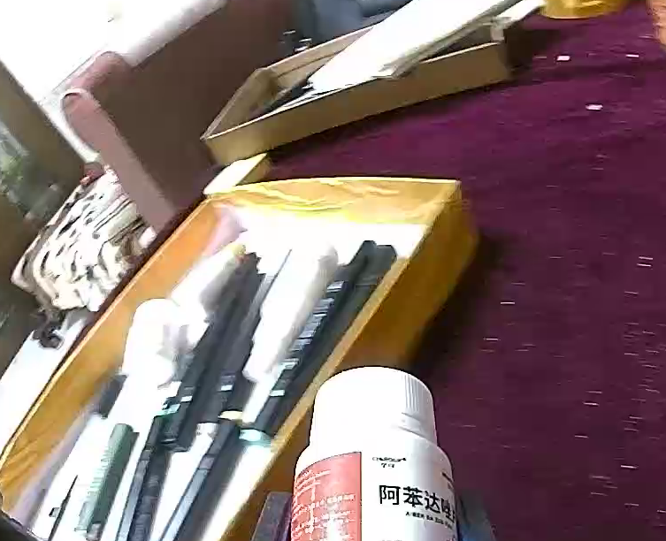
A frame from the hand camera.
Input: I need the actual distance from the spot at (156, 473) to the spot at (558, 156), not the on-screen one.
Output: 31.2 cm
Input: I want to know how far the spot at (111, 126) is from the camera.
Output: 129.9 cm
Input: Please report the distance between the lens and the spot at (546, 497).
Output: 17.9 cm
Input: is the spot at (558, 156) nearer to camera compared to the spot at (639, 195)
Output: nope
